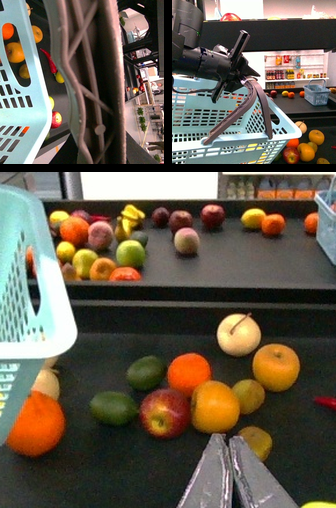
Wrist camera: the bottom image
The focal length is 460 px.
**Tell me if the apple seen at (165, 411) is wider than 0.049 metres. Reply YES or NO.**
YES

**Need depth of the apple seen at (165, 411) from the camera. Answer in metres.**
approximately 0.716 metres

